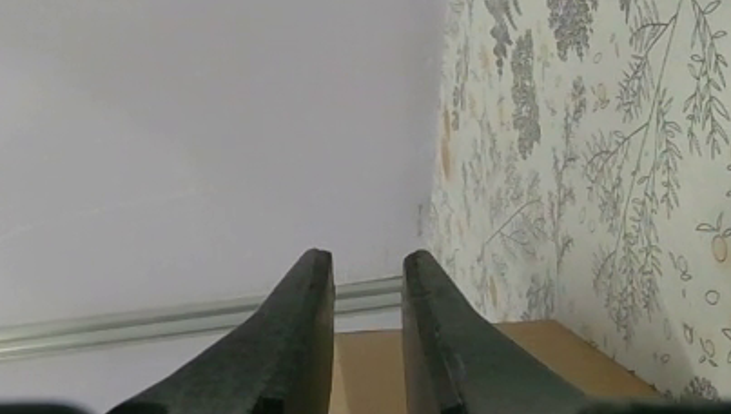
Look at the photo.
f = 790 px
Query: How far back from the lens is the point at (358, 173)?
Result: Depth: 31.6 inches.
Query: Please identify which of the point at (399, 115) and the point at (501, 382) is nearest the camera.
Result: Closer: the point at (501, 382)
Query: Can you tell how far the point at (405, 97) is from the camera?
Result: The point at (405, 97) sits about 28.5 inches away.
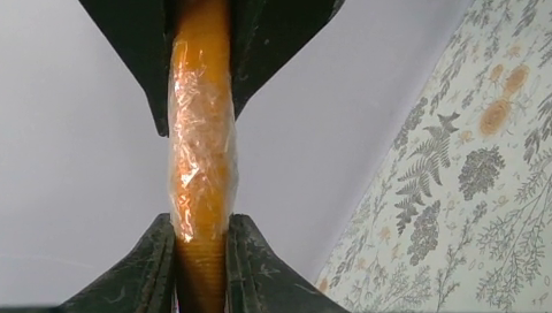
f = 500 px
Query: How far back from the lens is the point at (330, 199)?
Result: Depth: 30.5 inches.
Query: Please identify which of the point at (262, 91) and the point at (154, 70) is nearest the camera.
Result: Closer: the point at (154, 70)
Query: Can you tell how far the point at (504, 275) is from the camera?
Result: The point at (504, 275) sits about 16.9 inches away.
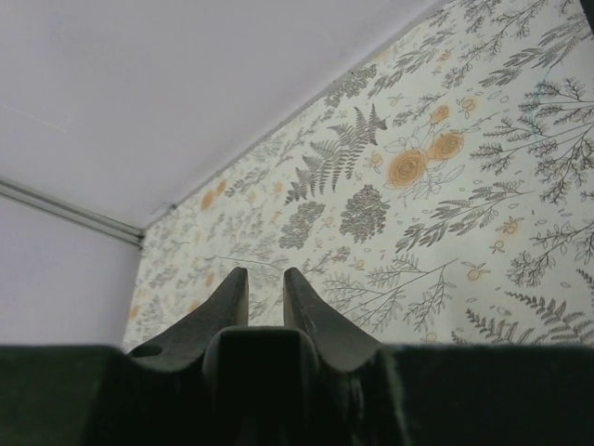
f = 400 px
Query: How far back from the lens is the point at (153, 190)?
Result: Depth: 30.6 inches.
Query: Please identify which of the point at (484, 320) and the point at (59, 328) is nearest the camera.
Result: Closer: the point at (484, 320)
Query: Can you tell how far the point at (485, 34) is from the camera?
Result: The point at (485, 34) sits about 15.1 inches away.
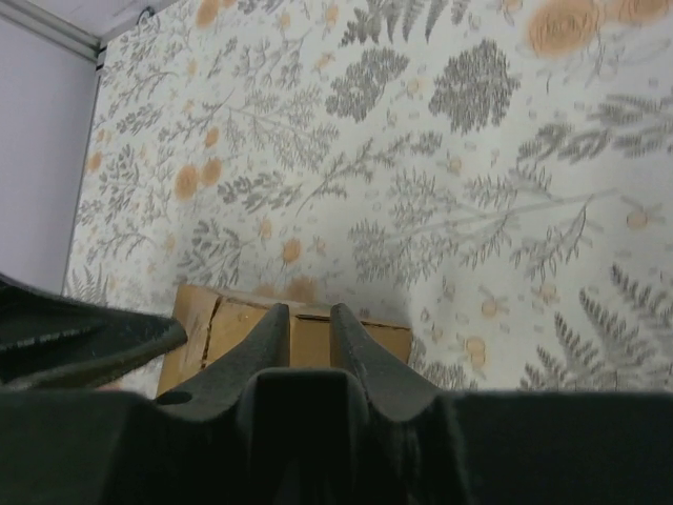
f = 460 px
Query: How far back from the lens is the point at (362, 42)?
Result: Depth: 14.6 inches.
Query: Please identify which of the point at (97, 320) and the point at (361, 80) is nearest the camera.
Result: Closer: the point at (97, 320)
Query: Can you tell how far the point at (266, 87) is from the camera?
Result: The point at (266, 87) sits about 16.8 inches away.
